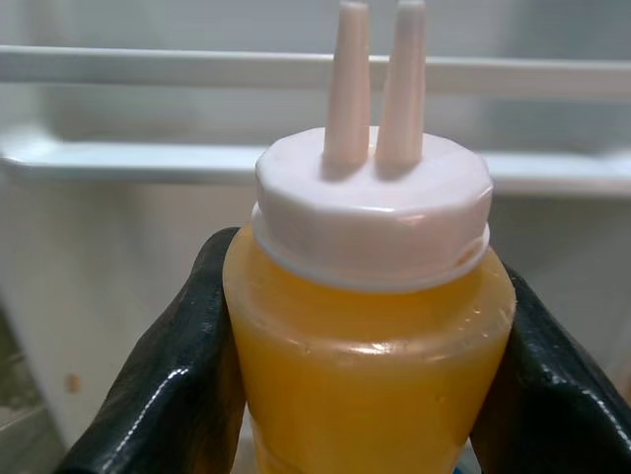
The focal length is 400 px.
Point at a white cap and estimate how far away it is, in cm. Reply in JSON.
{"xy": [365, 207], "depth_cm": 5.2}
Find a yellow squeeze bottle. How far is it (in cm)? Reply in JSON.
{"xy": [371, 295], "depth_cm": 5.6}
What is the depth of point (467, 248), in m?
0.057
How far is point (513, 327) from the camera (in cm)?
6.2
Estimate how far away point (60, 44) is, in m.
0.199
